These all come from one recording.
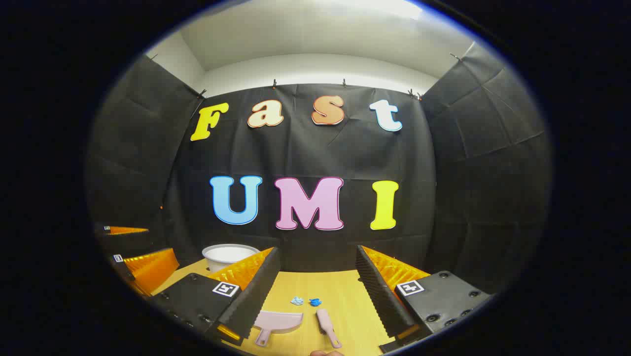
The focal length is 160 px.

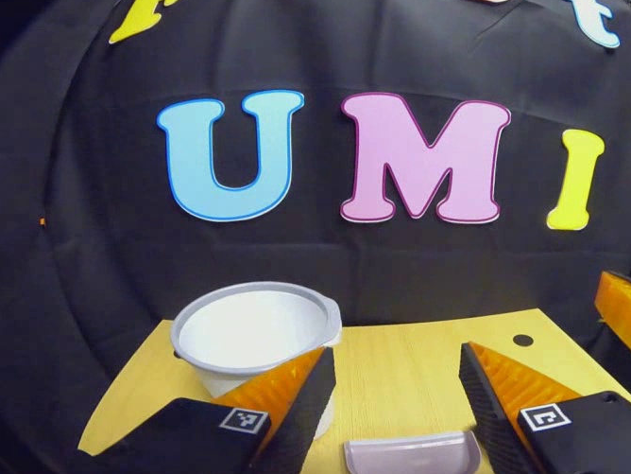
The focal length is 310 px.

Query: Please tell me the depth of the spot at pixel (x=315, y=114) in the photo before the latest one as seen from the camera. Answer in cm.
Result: 80.2
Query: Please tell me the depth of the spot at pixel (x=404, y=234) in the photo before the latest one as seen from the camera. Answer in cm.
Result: 71.9
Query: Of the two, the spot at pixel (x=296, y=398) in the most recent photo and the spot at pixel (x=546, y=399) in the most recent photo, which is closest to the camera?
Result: spot at pixel (x=546, y=399) in the most recent photo
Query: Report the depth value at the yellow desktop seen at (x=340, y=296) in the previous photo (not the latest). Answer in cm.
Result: 48.7
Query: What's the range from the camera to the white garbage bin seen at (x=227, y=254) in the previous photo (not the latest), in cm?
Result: 47.4
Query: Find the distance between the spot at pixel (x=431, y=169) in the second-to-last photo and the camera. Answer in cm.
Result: 75.8
